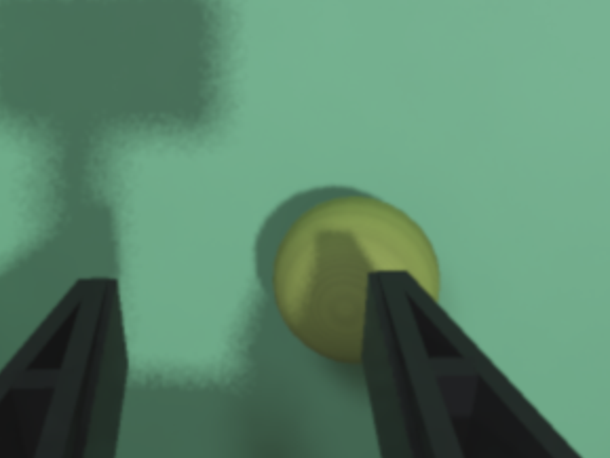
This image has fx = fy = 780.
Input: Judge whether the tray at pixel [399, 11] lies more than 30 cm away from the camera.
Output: no
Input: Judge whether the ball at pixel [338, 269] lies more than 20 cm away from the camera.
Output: no
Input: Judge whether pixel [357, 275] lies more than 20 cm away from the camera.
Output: no
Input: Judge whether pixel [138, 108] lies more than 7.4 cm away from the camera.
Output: yes
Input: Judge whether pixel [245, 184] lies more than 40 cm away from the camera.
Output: no
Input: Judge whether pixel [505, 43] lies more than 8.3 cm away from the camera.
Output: yes
